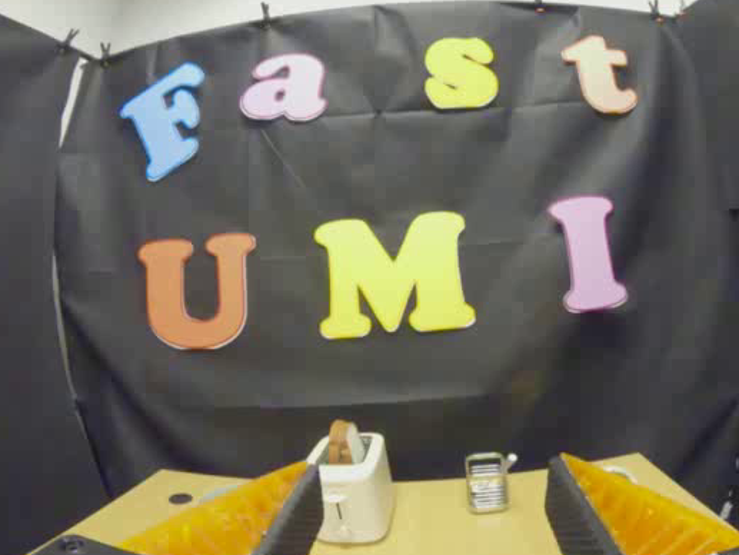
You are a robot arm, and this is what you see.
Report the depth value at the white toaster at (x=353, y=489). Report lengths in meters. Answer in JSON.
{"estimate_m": 0.662}

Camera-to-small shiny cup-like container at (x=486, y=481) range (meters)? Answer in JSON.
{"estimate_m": 0.748}

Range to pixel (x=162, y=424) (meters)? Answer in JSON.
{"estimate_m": 1.095}

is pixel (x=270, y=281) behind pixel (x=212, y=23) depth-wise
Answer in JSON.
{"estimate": false}

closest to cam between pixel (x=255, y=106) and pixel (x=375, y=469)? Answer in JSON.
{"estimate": "pixel (x=375, y=469)"}

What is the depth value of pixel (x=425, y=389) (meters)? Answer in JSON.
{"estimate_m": 1.011}

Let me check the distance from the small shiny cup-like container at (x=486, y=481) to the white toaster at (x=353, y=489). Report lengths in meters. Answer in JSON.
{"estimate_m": 0.253}

